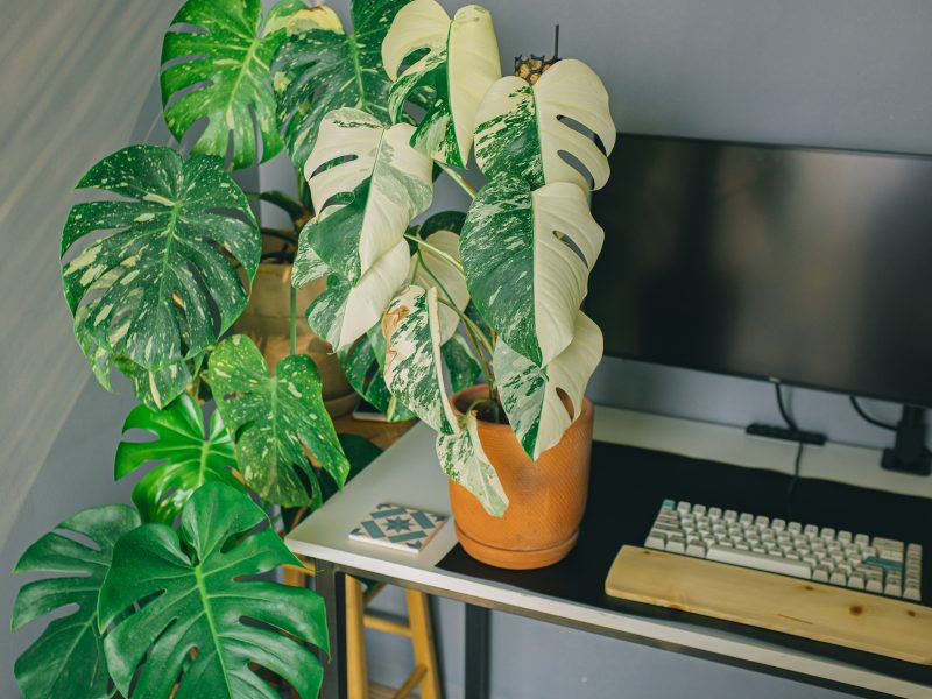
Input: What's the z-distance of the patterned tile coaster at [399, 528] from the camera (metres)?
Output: About 1.74 meters.
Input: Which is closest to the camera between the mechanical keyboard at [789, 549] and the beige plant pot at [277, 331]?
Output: The mechanical keyboard.
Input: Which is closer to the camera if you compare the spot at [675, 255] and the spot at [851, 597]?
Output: The spot at [851, 597].
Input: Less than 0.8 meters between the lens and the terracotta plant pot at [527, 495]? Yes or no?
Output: No.
